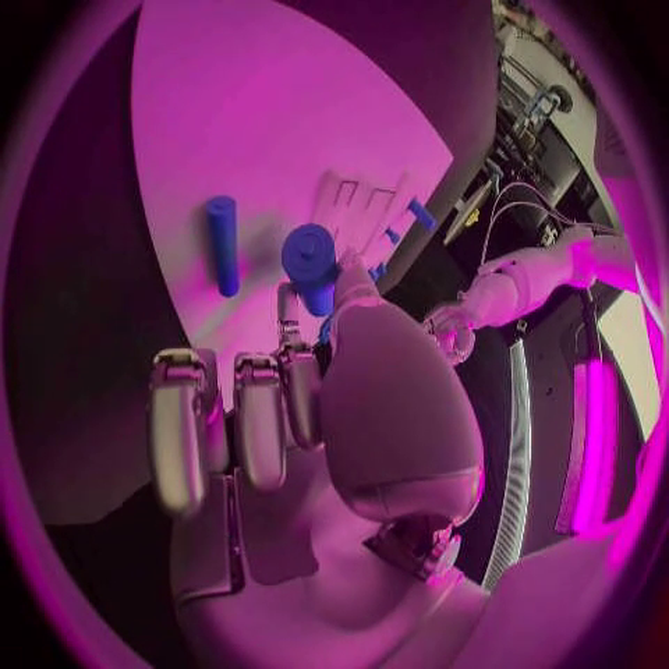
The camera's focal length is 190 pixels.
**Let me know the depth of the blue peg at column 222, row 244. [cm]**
7.7 cm or so.

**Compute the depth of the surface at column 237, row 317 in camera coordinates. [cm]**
Roughly 15.0 cm.

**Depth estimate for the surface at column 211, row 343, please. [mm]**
The camera is 143 mm from the surface at column 211, row 343.

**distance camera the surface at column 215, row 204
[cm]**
Depth: 6.8 cm.

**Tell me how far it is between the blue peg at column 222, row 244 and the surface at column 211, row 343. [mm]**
Straight line: 92 mm.

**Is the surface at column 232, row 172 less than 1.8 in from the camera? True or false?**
false

